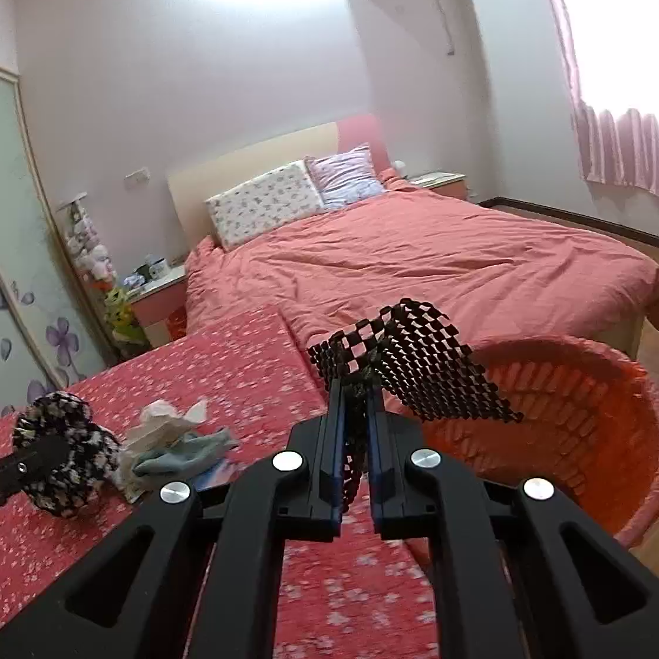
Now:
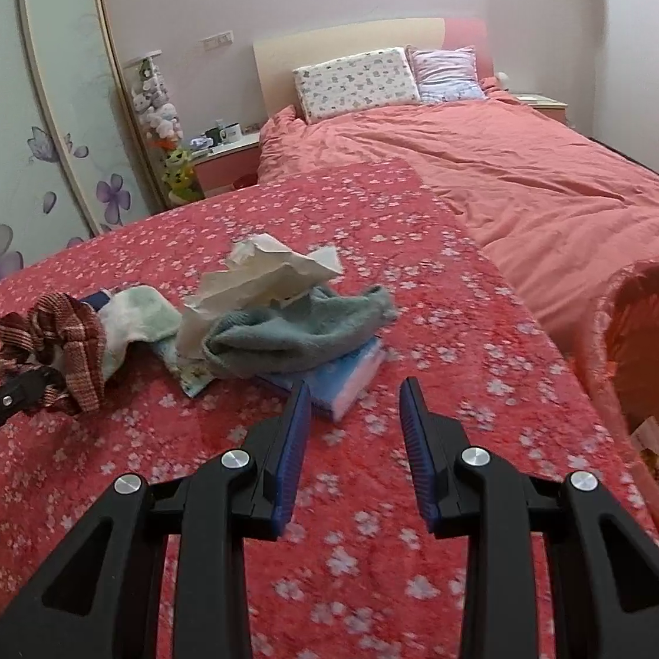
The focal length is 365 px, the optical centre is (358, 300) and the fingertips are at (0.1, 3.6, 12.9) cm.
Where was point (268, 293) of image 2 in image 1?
[163, 438]
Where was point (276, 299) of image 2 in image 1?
[168, 441]
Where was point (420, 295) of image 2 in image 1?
[262, 424]
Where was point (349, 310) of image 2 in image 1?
[203, 445]
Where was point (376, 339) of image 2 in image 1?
[224, 459]
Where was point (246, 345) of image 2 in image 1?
[152, 470]
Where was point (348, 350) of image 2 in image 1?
[206, 468]
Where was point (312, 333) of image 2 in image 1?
[184, 460]
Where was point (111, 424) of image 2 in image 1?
[89, 525]
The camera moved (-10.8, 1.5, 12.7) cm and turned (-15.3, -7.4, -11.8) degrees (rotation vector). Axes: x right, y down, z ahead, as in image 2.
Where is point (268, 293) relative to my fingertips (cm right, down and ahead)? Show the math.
Match in image 1: (163, 438)
Lens distortion: too large to triangulate
Estimated depth ≈ 20.1 cm
Right of the camera = (x - centre x) × depth / focal length = (268 - 358) × 20.1 / 365 = -5.0 cm
Down from the camera = (y - centre y) × depth / focal length = (293 - 300) × 20.1 / 365 = -0.4 cm
Offset = (right, down, depth) - fingertips = (-5.0, -0.4, 20.1) - (0.1, 3.6, 12.9) = (-5.1, -4.0, 7.2) cm
Would closing now pinch that exact spot? no
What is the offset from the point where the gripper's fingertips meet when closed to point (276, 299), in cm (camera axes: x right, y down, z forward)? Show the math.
Match in image 1: (168, 441)
Lens distortion: too large to triangulate
Estimated depth ≈ 20.0 cm
Right of the camera = (x - centre x) × depth / focal length = (276 - 358) × 20.0 / 365 = -4.5 cm
Down from the camera = (y - centre y) × depth / focal length = (299 - 300) × 20.0 / 365 = -0.1 cm
Offset = (right, down, depth) - fingertips = (-4.5, -0.1, 20.0) - (0.1, 3.6, 12.9) = (-4.6, -3.7, 7.1) cm
Would closing now pinch that exact spot? no
